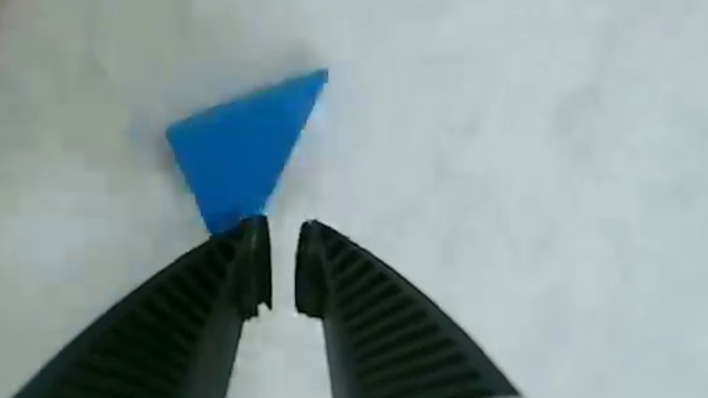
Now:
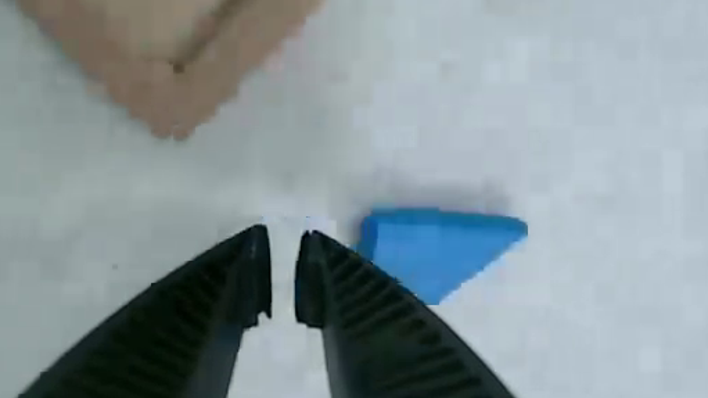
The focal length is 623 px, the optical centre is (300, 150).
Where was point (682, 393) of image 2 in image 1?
[636, 200]
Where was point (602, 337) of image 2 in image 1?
[510, 172]
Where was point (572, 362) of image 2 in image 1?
[491, 209]
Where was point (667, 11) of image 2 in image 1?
out of view
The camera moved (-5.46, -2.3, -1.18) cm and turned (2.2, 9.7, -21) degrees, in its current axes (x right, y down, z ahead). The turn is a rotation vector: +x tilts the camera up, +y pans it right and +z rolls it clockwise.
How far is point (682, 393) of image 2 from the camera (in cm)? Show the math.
In image 1: (636, 200)
Lens distortion: small
Without the rotation = (636, 200) rotated by (-2.2, -9.7, 21) degrees = (473, 311)
Parallax in x = 473 − 682 = -209 px
Pixels from centre = 473 − 300 = 173 px
Depth = (focal length × move right − pixels from centre × move ahead) / parallax = (623 × (-5.46) − 173 × (-1.18)) / (-209) = (-3401.58 − (-204.14)) / (-209) = -3197.44 / (-209) = 15.3 cm
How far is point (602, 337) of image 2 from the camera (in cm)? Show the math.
In image 1: (510, 172)
Lens distortion: small
Without the rotation = (510, 172) rotated by (-2.2, -9.7, 21) degrees = (376, 247)
Parallax in x = 376 − 602 = -226 px
Pixels from centre = 376 − 300 = 76 px
Depth = (focal length × move right − pixels from centre × move ahead) / parallax = (623 × (-5.46) − 76 × (-1.18)) / (-226) = (-3401.58 − (-89.68)) / (-226) = -3311.9 / (-226) = 14.7 cm
